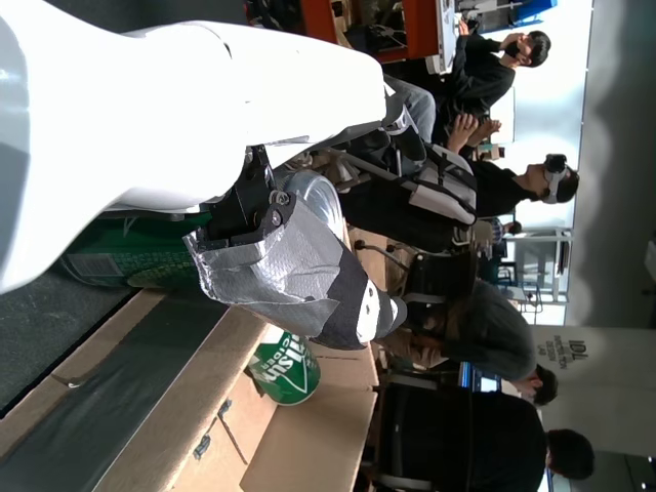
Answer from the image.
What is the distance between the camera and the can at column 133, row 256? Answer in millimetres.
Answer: 197 mm
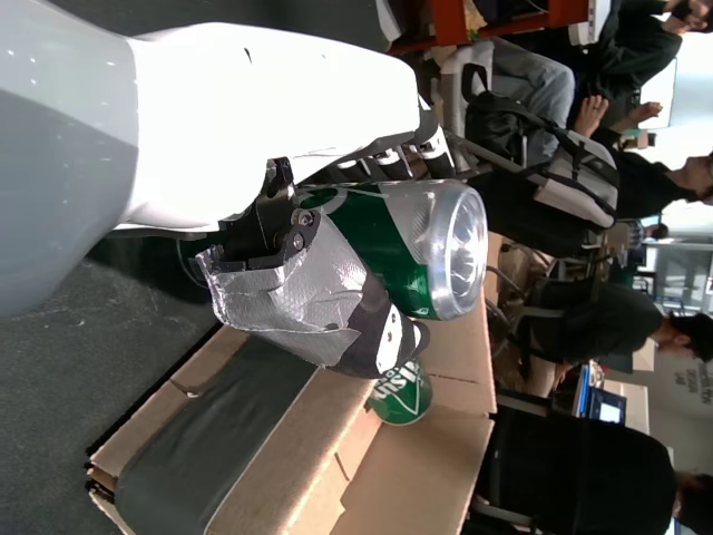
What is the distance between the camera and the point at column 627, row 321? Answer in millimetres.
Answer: 1480 mm
